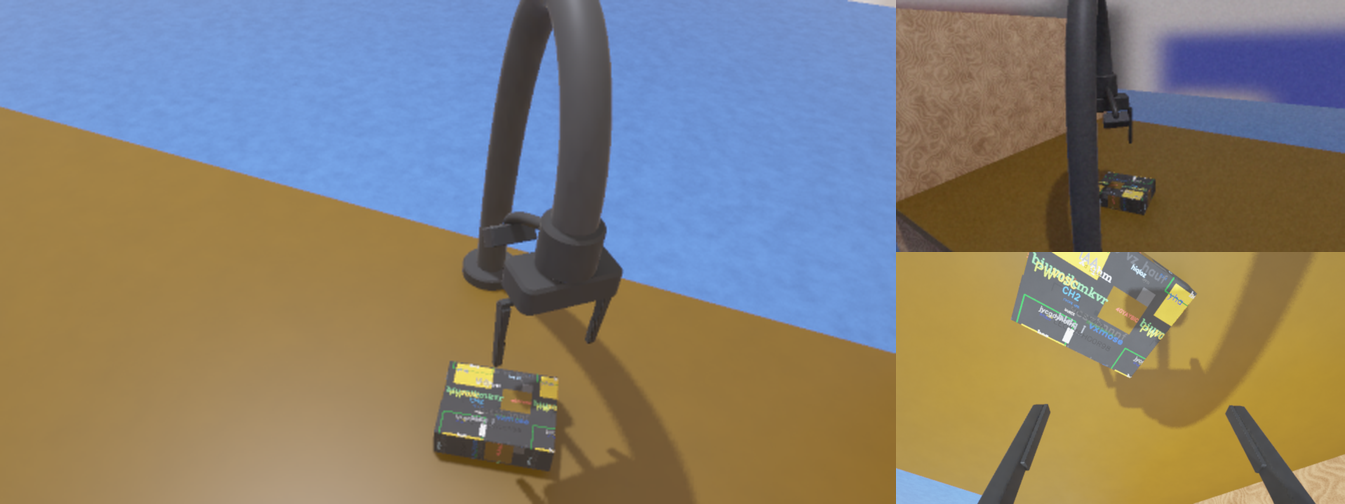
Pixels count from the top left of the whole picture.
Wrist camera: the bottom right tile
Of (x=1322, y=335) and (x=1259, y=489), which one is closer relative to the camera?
(x=1322, y=335)

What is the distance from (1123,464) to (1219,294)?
0.38m

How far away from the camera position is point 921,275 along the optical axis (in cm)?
22.2

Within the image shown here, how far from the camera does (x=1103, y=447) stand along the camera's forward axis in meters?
0.41

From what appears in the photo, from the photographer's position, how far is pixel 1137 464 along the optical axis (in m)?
0.45

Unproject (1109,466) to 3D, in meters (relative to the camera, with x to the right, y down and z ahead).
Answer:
(-0.026, 0.200, 0.456)

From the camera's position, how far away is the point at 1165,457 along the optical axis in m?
0.43

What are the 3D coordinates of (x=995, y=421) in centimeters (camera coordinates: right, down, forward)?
(-23.0, 8.1, 37.1)

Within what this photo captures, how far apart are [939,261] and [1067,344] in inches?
6.21

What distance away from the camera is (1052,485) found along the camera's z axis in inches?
20.65

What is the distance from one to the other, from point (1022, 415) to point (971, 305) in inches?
7.61

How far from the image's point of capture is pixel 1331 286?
0.21 meters

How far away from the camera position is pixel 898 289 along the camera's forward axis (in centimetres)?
23.2

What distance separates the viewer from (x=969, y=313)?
246mm

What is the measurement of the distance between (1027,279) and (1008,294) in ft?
0.22

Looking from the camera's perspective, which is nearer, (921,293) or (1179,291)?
(1179,291)

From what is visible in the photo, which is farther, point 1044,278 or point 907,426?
point 907,426
